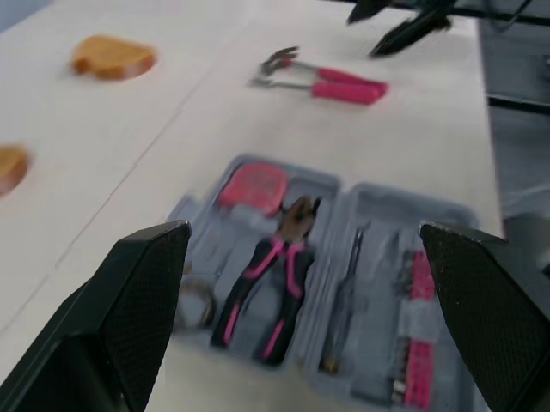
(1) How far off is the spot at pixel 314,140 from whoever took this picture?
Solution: 40.2 cm
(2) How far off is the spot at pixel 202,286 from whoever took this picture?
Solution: 27.5 cm
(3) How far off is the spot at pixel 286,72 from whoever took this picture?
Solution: 49.4 cm
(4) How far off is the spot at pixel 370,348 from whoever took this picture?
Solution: 24.6 cm
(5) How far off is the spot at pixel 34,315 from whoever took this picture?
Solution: 26.7 cm
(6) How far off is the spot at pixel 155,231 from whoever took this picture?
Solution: 8.5 cm
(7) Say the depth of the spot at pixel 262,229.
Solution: 30.7 cm
